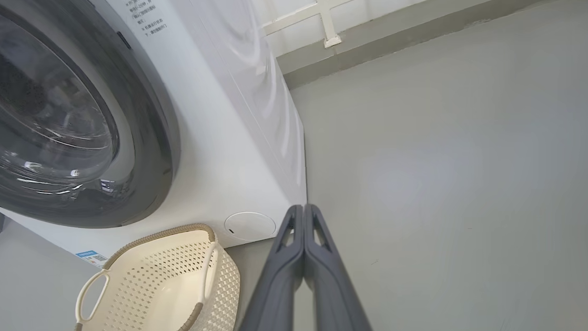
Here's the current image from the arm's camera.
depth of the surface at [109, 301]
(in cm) 51 centimeters.
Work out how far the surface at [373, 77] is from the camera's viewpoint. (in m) 0.93 meters.
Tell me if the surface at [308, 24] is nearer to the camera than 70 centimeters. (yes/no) No.
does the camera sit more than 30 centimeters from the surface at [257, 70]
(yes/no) Yes.
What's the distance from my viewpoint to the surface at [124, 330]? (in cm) 51 centimeters.
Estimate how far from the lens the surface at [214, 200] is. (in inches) 19 inches.
